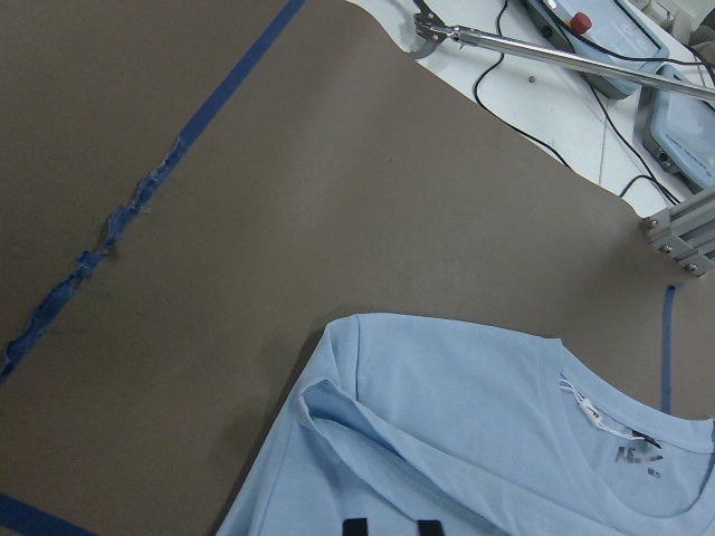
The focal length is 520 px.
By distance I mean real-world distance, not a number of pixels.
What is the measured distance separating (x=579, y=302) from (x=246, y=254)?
26.2 cm

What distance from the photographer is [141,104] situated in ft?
1.012

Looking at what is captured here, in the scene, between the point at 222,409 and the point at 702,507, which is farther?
the point at 702,507

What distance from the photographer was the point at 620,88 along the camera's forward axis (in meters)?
0.752

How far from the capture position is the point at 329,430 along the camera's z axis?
10.84 inches

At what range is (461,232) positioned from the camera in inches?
15.00

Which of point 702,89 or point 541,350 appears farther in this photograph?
point 702,89

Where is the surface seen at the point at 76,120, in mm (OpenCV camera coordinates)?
(-156, -84, 287)

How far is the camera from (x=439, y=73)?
0.621 meters

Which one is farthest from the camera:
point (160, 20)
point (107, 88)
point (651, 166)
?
point (651, 166)

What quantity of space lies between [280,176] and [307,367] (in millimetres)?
124

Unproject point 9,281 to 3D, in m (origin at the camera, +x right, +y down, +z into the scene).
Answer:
(-0.162, 0.005, 0.240)

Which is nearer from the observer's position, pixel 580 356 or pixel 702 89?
pixel 580 356

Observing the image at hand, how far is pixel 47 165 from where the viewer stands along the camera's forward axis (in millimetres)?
270

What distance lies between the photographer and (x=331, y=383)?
0.923 ft

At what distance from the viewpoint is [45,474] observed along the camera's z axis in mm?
217

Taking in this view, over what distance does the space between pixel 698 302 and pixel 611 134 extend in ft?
1.139

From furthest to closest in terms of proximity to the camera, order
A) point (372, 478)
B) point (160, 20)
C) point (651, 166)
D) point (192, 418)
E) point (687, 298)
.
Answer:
point (651, 166) → point (687, 298) → point (160, 20) → point (372, 478) → point (192, 418)

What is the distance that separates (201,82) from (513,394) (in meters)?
0.286

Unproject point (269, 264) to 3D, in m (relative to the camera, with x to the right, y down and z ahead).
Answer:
(-0.051, -0.004, 0.303)

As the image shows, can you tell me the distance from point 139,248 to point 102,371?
0.218ft

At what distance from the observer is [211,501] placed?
9.45 inches

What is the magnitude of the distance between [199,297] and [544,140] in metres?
0.532
